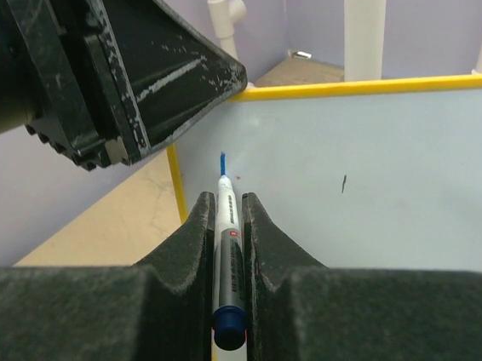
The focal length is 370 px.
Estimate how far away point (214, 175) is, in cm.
22.1
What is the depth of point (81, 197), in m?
0.578
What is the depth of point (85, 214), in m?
0.551
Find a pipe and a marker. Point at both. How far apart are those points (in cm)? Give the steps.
Pipe: at (371, 16), depth ≈ 22.5 cm
Marker: at (228, 300), depth ≈ 9.3 cm
Offset in the image plane ≈ 15.1 cm
Depth offset = 22.5 − 9.3 = 13.2 cm
Distance = √(offset in the image plane² + depth offset²) = √(15.1² + 13.2²) = 20.1 cm
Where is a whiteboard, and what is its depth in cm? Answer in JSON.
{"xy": [459, 163], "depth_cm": 18.6}
